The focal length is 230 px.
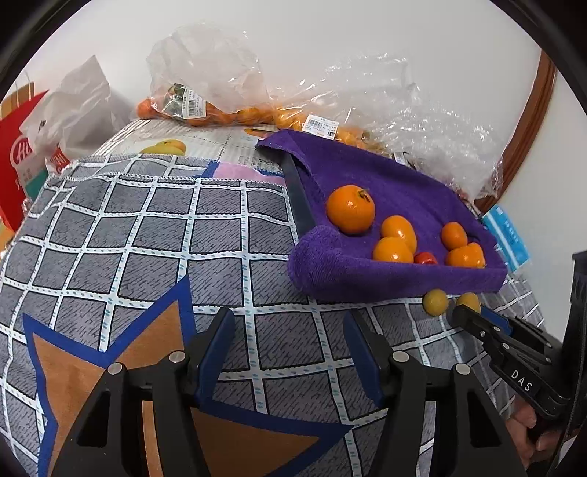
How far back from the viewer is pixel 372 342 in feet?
0.27

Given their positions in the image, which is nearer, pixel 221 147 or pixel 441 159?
pixel 221 147

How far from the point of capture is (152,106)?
0.777ft

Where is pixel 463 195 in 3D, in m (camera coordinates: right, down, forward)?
(0.408, -0.141, 0.399)

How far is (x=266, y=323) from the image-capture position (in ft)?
0.41

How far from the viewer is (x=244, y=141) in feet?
0.89

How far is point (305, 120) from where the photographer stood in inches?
13.11

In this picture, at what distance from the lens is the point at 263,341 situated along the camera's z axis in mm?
117

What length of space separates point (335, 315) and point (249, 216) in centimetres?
9.8

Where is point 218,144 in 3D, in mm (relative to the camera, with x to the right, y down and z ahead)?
(-90, -139, 248)

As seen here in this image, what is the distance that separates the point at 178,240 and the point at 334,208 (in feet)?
0.40

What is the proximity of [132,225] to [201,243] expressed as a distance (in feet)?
0.20

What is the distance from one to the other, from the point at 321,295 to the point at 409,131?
383 mm

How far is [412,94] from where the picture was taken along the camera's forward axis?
343 millimetres

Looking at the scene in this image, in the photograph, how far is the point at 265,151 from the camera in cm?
26.5

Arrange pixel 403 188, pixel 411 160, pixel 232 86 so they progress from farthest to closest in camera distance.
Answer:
pixel 411 160
pixel 403 188
pixel 232 86

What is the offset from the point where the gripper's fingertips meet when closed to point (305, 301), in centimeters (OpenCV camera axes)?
(1.0, -0.5, 1.1)

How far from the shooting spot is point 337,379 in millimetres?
112

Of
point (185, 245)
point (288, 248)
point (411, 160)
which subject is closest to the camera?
point (185, 245)

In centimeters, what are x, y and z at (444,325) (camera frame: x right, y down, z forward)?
(14.2, 6.4, 16.4)

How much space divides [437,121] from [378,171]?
192mm

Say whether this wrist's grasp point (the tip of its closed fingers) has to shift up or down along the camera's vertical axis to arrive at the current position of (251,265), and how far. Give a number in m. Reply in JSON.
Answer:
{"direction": "up", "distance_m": 0.028}

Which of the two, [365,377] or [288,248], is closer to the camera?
[365,377]

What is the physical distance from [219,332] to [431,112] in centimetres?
47.3

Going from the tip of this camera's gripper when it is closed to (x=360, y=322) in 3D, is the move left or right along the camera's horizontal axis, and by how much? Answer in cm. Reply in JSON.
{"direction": "right", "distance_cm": 3.2}

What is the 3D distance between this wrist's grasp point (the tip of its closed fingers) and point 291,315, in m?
0.002

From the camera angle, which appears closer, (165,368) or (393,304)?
(165,368)
